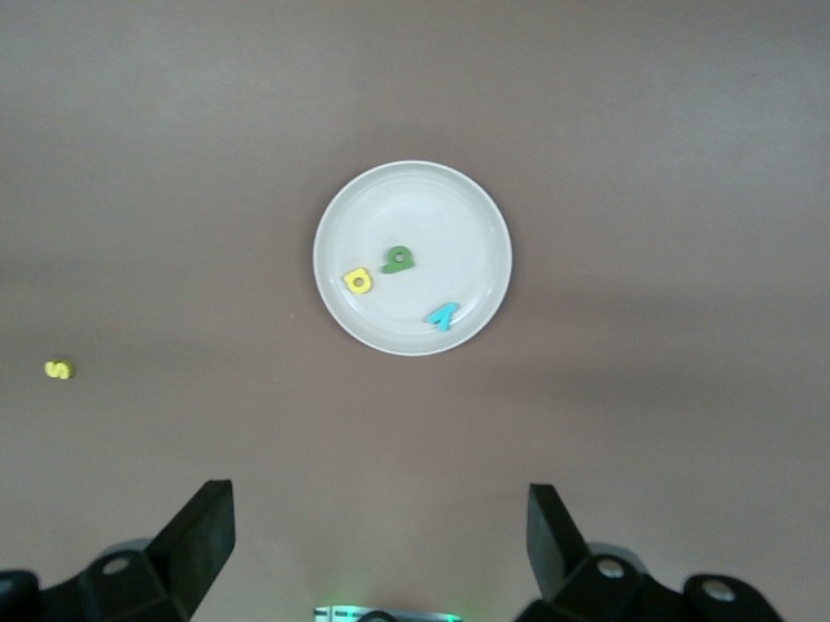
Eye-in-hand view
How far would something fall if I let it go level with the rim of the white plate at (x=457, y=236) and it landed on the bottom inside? 0.7 inches
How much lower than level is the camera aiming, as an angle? 75°
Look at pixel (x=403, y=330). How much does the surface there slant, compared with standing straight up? 71°
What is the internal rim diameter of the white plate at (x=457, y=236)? 7.4 inches
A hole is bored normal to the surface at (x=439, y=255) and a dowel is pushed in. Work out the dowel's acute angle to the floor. 88°
